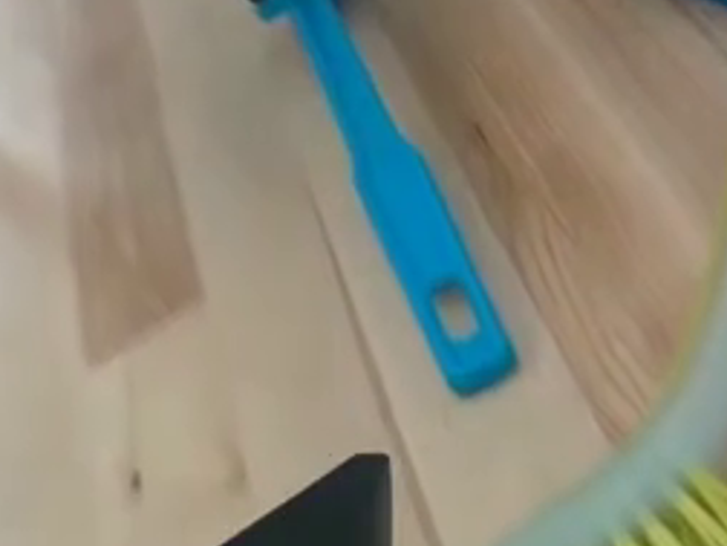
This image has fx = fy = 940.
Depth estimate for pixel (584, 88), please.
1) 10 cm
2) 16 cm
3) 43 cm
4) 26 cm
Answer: 4)
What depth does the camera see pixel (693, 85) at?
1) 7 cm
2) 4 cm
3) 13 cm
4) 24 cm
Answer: 4)
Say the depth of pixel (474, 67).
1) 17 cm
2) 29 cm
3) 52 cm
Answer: 2)
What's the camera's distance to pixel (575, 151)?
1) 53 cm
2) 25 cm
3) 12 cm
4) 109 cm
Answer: 2)
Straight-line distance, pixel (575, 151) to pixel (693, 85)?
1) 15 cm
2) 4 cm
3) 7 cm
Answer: 2)
